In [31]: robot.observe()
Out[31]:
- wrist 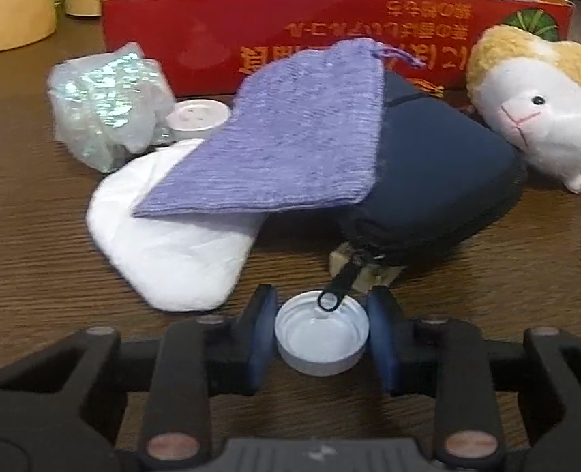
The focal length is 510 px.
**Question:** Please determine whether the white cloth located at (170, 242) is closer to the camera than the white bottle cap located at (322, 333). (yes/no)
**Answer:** no

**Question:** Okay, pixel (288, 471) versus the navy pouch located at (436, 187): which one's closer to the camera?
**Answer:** It's pixel (288, 471).

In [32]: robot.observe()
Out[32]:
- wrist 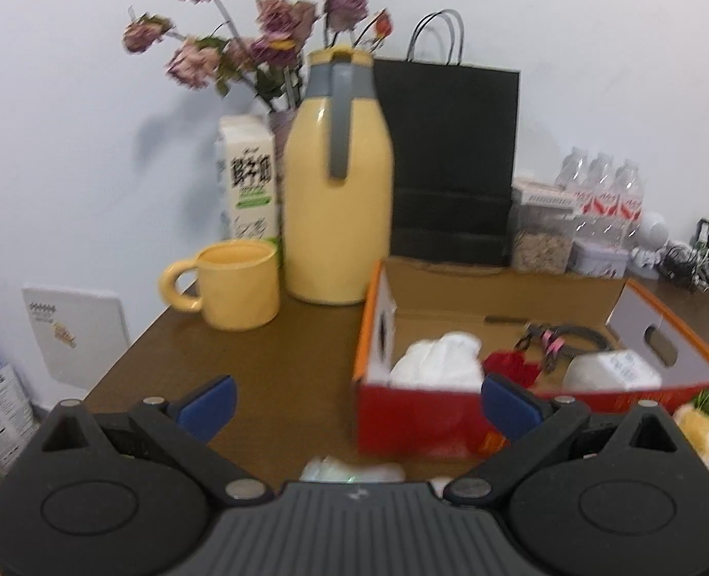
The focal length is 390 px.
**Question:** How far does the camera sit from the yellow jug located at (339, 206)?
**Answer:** 43.0 cm, roughly.

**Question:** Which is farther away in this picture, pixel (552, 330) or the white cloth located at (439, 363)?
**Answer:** I'd go with pixel (552, 330).

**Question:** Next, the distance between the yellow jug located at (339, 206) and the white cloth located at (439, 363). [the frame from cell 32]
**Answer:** Around 21.0 cm.

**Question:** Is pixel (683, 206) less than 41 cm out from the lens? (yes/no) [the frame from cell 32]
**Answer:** no

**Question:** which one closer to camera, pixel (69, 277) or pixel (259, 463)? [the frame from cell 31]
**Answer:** It looks like pixel (259, 463) is nearer.

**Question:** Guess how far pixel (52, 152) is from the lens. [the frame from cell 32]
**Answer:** The depth is 67.7 cm.

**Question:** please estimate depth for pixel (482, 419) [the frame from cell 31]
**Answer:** Close to 6.9 cm.

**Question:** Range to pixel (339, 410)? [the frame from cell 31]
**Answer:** Somewhere near 15.1 cm.

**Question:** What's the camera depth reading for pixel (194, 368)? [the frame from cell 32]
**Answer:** The depth is 34.8 cm.

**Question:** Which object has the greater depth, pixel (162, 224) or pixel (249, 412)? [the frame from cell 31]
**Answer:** I think pixel (162, 224).

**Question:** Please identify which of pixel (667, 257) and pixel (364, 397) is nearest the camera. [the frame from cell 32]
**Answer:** Should be pixel (364, 397).

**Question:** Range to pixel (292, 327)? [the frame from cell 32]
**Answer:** Roughly 42.7 cm from the viewpoint.

